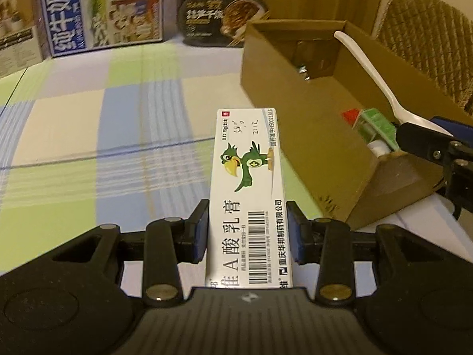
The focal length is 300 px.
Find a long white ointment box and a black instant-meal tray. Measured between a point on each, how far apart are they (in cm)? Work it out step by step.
Long white ointment box: pixel (249, 184), depth: about 15.0 cm
Black instant-meal tray: pixel (223, 17), depth: about 63.2 cm
Offset in the image plane: about 29.5 cm
Depth offset = 63.2 - 15.0 = 48.2 cm
Total distance = sqrt(offset in the image plane^2 + depth offset^2) = sqrt(29.5^2 + 48.2^2) = 56.5 cm
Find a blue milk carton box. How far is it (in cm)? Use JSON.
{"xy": [102, 3], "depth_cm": 53.8}
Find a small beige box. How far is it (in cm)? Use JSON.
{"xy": [10, 31], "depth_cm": 45.4}
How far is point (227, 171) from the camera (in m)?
0.156
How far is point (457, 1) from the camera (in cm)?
66.0
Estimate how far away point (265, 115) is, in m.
0.184
